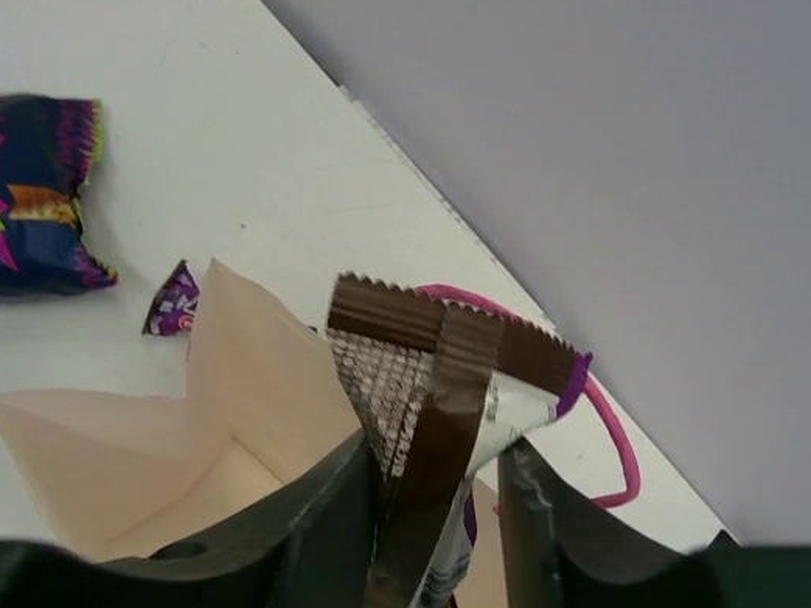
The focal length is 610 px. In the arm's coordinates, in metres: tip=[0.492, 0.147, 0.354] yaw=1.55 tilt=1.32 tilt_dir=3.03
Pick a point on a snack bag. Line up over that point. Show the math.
Snack bag: at (34, 146)
Spot straight below the gripper: (439, 442)
Offset right in the picture ≈ -0.224 m
Offset up in the picture ≈ 0.270 m
Picture right, in the arm's axes = (cos(yaw), sin(yaw)) = (cos(1.55), sin(1.55)) = (0.021, 1.000)
Picture up, in the arm's axes = (-sin(yaw), cos(yaw)) = (-1.000, 0.021)
Move = offset right · picture right + offset up · picture up = -0.224 · (0.021, 1.000) + 0.270 · (-1.000, 0.021) = (-0.275, -0.218) m
Goal = tip + move = (0.492, 0.147) + (-0.275, -0.218) = (0.217, -0.071) m
Distance to move = √((-0.275)² + (-0.218)²) = 0.351 m
Lined up before the move (within 0.02 m)? 0.351 ≥ 0.02, so no
